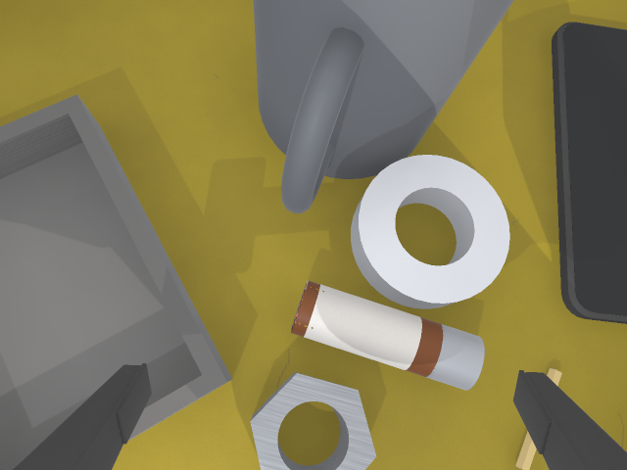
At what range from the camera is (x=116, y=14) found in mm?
219

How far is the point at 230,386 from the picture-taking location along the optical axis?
0.181 meters

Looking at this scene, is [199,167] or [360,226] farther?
[199,167]

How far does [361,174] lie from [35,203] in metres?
0.134

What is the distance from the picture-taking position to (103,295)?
7.18 inches

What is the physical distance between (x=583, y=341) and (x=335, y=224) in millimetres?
115

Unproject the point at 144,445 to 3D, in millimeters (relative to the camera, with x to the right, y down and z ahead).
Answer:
(-62, 77, 173)

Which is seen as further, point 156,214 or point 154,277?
point 156,214

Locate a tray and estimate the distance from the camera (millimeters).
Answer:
[84, 285], 183 millimeters

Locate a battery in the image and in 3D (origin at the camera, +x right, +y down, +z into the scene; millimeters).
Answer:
[389,336], at (27, 37, 170)

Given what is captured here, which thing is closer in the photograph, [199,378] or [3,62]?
[199,378]

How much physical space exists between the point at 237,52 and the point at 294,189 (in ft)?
0.386

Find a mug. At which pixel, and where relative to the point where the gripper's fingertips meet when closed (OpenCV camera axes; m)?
(381, 87), offset (0.015, -0.085, 0.005)

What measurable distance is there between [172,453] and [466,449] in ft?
0.365

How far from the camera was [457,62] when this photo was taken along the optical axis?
5.35 inches

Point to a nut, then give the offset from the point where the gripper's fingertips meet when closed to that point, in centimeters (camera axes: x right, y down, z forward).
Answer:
(311,389), offset (-0.6, 1.2, 3.0)

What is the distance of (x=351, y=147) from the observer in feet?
0.581

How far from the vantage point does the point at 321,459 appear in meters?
0.177

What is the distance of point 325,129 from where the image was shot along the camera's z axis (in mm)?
116

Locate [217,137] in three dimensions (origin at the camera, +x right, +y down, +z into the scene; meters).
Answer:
(-0.042, -0.043, 0.207)

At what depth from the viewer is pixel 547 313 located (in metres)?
0.199
